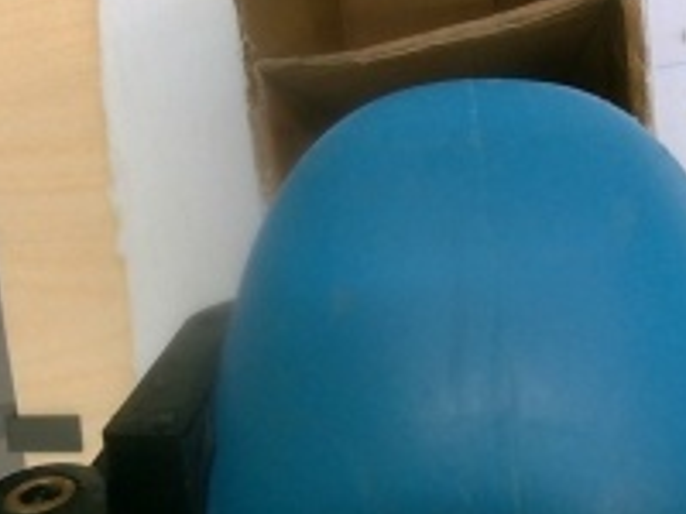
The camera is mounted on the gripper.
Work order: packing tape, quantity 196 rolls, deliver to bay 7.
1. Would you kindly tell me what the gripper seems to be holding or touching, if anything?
It's unclear; possibly the rounded blue object.
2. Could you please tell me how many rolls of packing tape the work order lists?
The work order lists 196 rolls of packing tape.
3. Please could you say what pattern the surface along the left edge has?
A light wood grain.
4. Depth reading at pixel 505,142, in meters? No need to be exact. Return JSON.
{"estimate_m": 0.09}
5. quick q: the point located at 495,388 under 0.043 m from the cam? Return JSON.
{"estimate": false}
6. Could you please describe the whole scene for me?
A large, smooth blue object with a rounded end fills much of the view, with an open brown cardboard box just beyond it. A black part with a round fitting is at the lower left. A white strip and a pale wood-look surface run along the left side.
